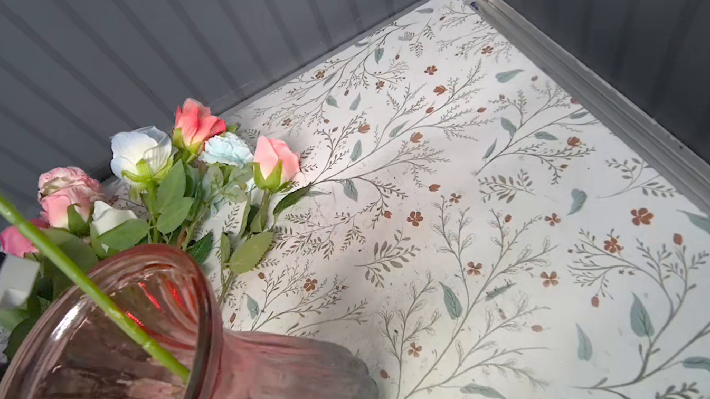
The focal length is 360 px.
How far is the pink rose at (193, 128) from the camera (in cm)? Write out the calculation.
True size ~ 5.5 cm
Opposite edges: (180, 145), (209, 109)
Apparent size = sqrt((209 - 180)**2 + (145 - 109)**2) = 46 px
Depth = focal length * true size / apparent size = 360 * 5.5 / 46 = 43.0 cm
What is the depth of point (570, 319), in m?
0.284
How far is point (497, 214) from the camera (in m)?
0.346
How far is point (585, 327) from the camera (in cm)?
27.7
